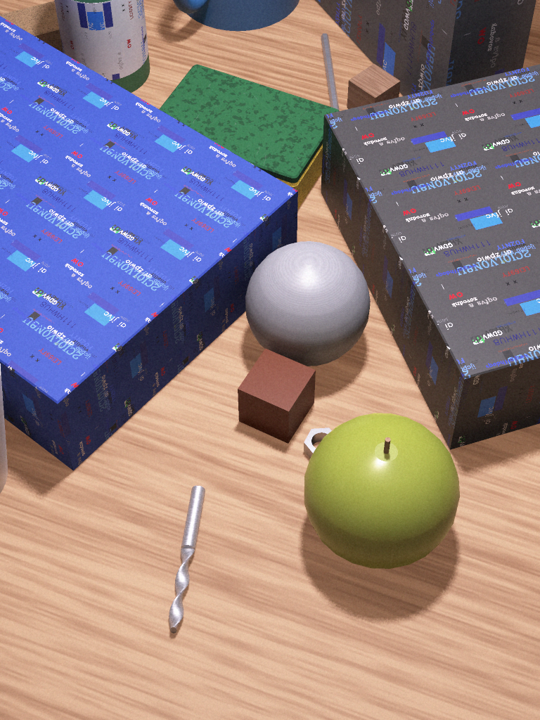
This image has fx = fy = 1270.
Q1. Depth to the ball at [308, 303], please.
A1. 64.4 cm.

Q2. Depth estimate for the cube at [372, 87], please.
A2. 79.6 cm.

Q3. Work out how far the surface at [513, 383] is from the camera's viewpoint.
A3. 62.9 cm.

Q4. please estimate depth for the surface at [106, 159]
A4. 70.3 cm.

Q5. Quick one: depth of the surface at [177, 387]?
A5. 68.6 cm.

